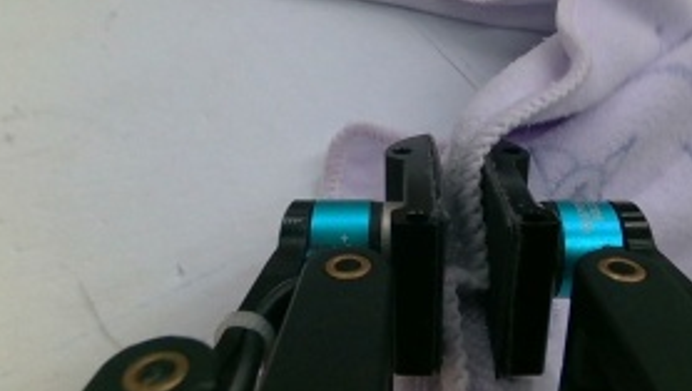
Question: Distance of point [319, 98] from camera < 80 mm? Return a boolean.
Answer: false

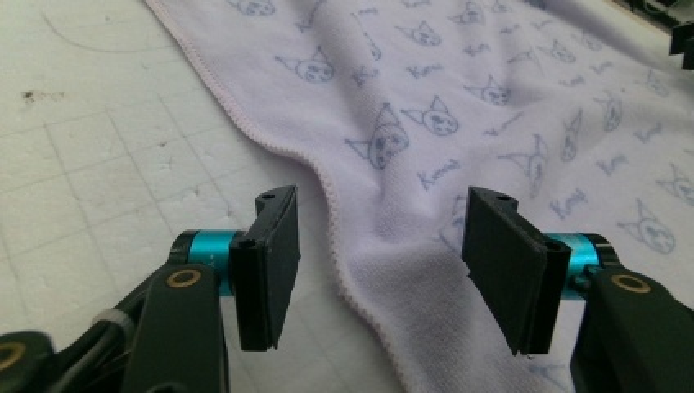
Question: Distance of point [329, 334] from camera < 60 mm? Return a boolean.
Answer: false

